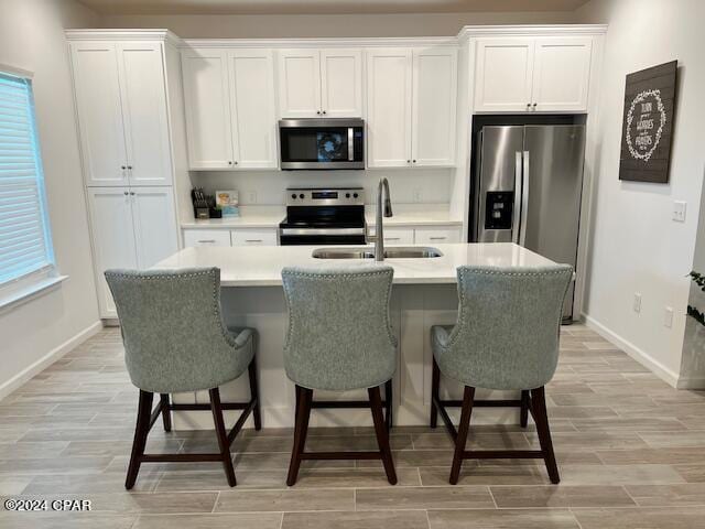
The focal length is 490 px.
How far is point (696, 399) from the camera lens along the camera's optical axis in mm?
2859

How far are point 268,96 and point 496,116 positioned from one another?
6.41ft

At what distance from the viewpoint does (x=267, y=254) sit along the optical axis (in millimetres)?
2660

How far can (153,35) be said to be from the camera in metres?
3.82

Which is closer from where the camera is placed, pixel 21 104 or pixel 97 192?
pixel 21 104

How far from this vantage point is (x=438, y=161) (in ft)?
14.4

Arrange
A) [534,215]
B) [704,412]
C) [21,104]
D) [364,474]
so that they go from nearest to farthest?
[364,474] → [704,412] → [21,104] → [534,215]

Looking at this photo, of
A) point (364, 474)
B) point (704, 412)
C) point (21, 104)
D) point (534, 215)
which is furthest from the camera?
point (534, 215)

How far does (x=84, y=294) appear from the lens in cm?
400

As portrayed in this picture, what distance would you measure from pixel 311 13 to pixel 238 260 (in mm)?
2919

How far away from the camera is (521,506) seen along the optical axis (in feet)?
6.52

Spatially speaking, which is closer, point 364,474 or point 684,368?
point 364,474

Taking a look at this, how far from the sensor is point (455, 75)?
420 centimetres

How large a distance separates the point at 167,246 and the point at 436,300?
8.74ft

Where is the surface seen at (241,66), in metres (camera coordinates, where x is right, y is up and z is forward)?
(-0.95, 1.70, 4.18)

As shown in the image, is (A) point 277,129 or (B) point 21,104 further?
(A) point 277,129

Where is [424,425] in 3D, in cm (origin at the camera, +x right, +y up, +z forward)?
(38, -86, 258)

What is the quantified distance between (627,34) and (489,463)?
3199 mm

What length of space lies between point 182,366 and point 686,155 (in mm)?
3031

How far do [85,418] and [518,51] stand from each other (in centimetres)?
398

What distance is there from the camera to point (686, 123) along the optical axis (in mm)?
2900

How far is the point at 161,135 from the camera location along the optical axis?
4.00 m

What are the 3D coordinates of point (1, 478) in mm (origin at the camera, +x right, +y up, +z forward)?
(-1608, -982, 2227)
